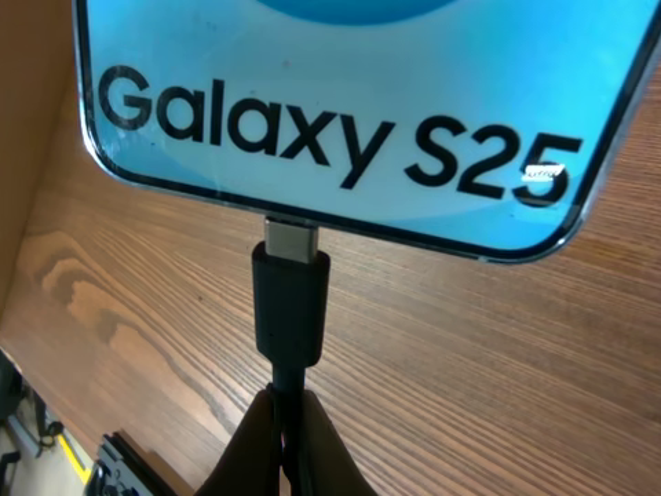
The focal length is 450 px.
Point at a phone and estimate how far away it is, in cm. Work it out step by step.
Location: (406, 121)
Endpoints: (84, 131), (624, 131)
Size in the image = 624 - 84 = 540 px
Physical size ≈ 6.9 cm
Distance = focal length × physical size / size in the image = 450 × 6.9 / 540 = 5.8 cm
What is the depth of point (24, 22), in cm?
67.0
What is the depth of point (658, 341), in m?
0.255
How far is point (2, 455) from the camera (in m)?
2.381
